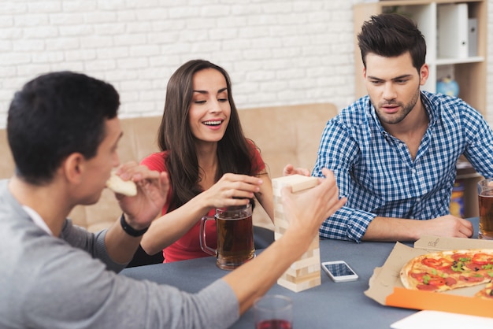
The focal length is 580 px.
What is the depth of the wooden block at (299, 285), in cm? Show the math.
Edge pixels: (277, 284), (321, 282)
True size ≈ 11.3 cm
Size in pixels = √((321 − 277)² + (284 − 282)²) = 44 px
Depth = focal length × true size ÷ size in pixels = 580 × 11.3 ÷ 44 = 149.0 cm
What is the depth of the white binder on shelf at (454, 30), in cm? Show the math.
Edge pixels: (452, 4), (452, 58)
True size ≈ 39.3 cm
Size in pixels = 58 − 4 = 54 px
Depth = focal length × true size ÷ size in pixels = 580 × 39.3 ÷ 54 = 422.1 cm
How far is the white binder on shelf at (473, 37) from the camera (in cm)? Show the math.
Edge pixels: (473, 18), (473, 56)
True size ≈ 27.9 cm
Size in pixels = 56 − 18 = 38 px
Depth = focal length × true size ÷ size in pixels = 580 × 27.9 ÷ 38 = 425.8 cm
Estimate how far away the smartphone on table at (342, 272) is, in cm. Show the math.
Edge pixels: (321, 263), (358, 278)
True size ≈ 10.9 cm
Size in pixels = √((358 − 321)² + (278 − 263)²) = 40 px
Depth = focal length × true size ÷ size in pixels = 580 × 10.9 ÷ 40 = 158.1 cm
